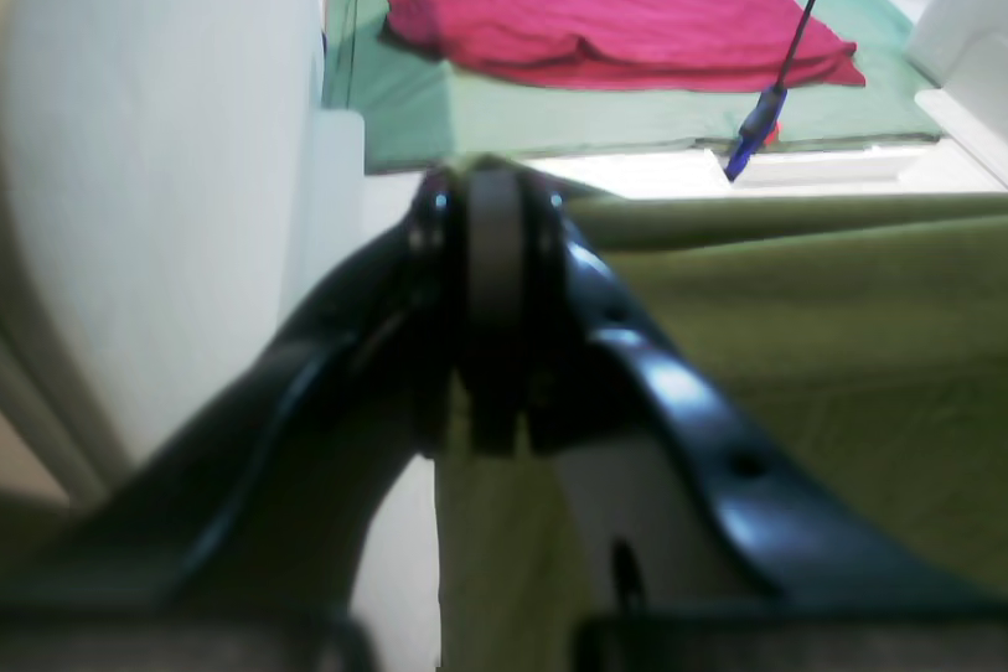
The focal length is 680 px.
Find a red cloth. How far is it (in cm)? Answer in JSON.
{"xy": [640, 13], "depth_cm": 101.0}
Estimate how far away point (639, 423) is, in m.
0.071
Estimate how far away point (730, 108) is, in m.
0.871
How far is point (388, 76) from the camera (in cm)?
92.8
